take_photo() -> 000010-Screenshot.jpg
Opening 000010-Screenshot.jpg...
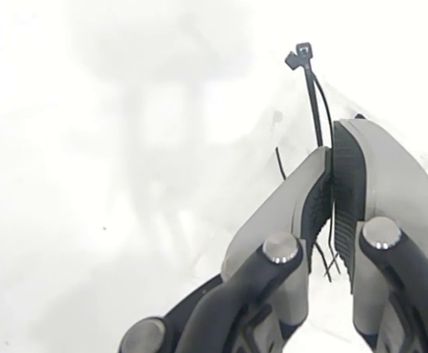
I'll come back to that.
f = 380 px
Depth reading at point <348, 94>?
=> Roughly 166 mm.
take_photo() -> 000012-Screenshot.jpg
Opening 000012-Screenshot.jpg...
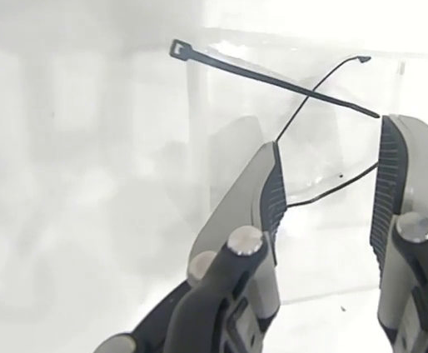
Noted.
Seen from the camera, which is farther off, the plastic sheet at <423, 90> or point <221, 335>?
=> The plastic sheet at <423, 90>.
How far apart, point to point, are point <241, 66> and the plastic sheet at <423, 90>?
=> Roughly 85 mm.
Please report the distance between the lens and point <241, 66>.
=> Roughly 146 mm.
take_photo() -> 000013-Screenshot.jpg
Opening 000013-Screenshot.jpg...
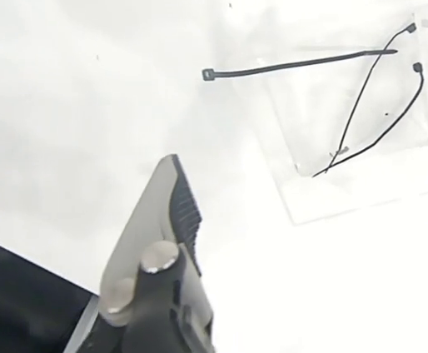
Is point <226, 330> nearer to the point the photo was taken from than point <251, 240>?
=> No.
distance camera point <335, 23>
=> Roughly 173 mm.
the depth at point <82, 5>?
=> Roughly 204 mm.
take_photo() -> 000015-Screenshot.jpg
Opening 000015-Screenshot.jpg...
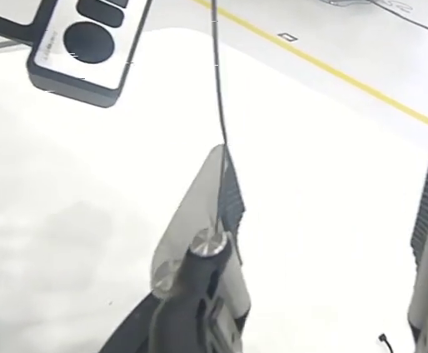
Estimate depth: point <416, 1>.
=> Roughly 4286 mm.
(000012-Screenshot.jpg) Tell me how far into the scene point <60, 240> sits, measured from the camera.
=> Roughly 170 mm.
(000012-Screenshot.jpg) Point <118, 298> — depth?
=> Roughly 181 mm.
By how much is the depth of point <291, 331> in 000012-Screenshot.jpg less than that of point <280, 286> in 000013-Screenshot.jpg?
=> 86 mm.
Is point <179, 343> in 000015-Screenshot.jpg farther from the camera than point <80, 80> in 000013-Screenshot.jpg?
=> No.
